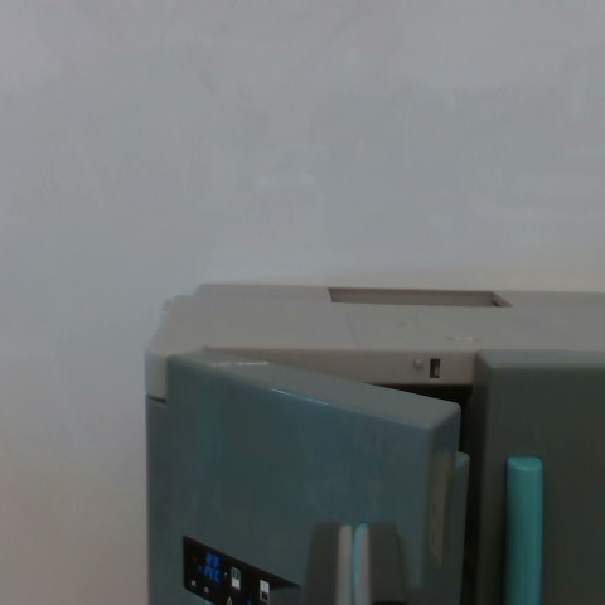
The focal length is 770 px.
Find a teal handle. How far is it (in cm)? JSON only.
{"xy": [524, 530], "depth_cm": 42.5}
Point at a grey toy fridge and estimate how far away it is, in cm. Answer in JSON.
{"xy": [403, 330], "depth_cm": 47.8}
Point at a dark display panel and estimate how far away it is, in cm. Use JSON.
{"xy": [219, 571], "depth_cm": 38.5}
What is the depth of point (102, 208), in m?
0.559
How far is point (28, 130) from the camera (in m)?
0.543
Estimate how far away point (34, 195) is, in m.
0.552
